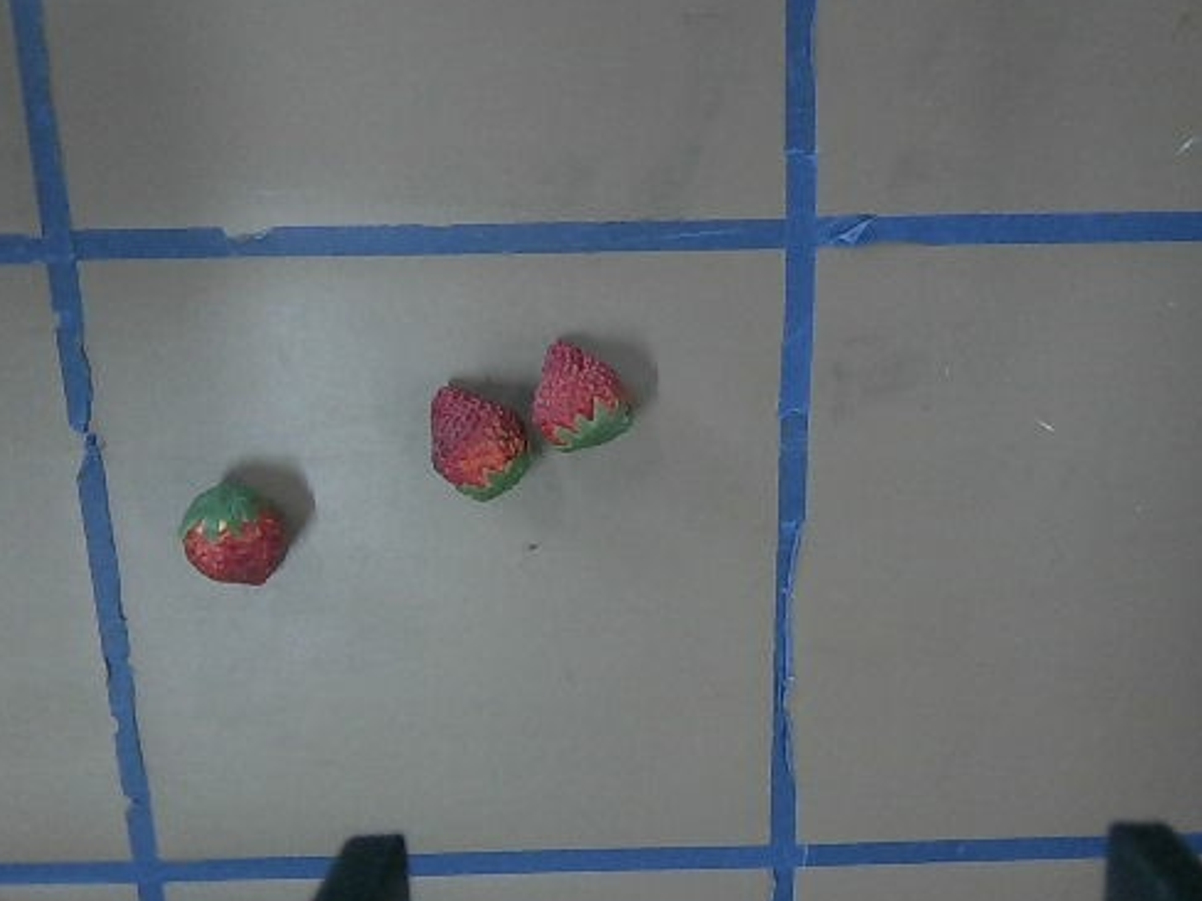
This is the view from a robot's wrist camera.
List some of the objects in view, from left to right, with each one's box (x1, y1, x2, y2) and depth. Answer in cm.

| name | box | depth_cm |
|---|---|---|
| red strawberry | [180, 483, 288, 586] | 37.2 |
| red strawberry | [431, 386, 530, 502] | 36.7 |
| red strawberry | [532, 340, 633, 451] | 36.3 |

